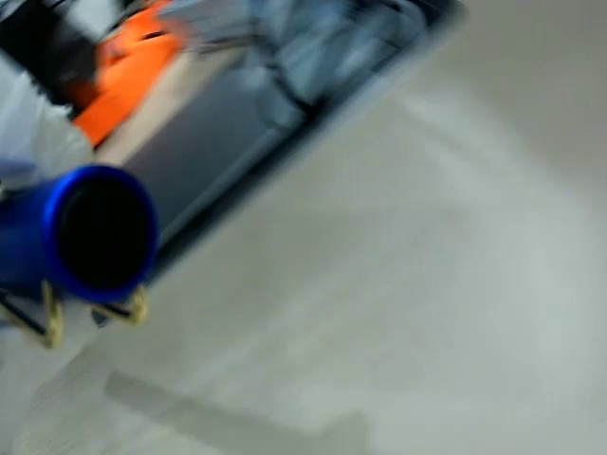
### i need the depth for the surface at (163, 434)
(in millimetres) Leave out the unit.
171

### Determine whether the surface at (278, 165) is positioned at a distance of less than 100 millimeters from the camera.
no

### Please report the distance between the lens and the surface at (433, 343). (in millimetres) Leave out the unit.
132

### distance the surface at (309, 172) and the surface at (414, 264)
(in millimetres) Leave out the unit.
65

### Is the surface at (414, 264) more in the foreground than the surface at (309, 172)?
yes

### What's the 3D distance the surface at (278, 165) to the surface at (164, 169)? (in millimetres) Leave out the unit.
88

